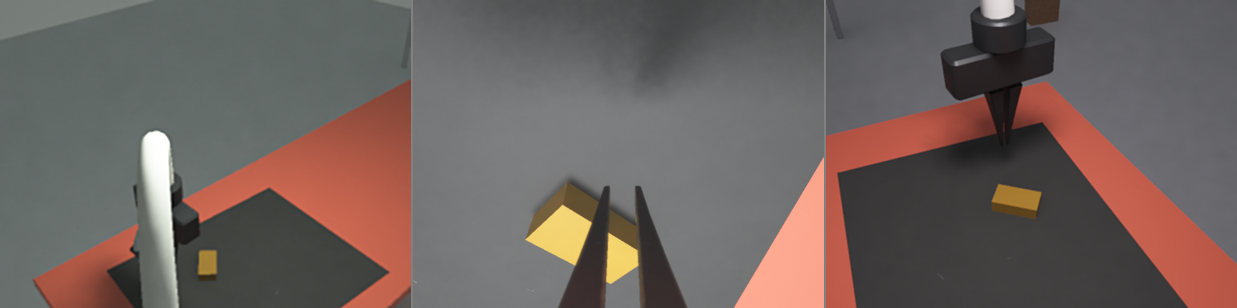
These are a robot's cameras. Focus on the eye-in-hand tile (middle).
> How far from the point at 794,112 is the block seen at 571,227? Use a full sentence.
Going straight from the block seen at 571,227 to the point at 794,112 covers 147 mm.
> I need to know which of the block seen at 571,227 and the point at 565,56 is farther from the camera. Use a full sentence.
Ranking the block seen at 571,227 and the point at 565,56 by depth, the farther comes out as the block seen at 571,227.
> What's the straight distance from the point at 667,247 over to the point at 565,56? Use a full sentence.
The vector from the point at 667,247 to the point at 565,56 has a length of 159 mm.
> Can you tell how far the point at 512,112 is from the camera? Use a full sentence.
The estimated depth of the point at 512,112 from the camera is 150 mm.
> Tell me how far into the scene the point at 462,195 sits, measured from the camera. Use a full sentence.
Relative to the camera, the point at 462,195 sits at a depth of 181 mm.
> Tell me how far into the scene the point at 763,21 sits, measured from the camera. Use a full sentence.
The point at 763,21 lies at roughly 128 mm from the camera.
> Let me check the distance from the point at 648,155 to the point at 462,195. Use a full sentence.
Measured in 3D, the distance from the point at 648,155 to the point at 462,195 is 126 mm.
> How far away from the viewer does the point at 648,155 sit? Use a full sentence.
The estimated depth of the point at 648,155 from the camera is 167 mm.
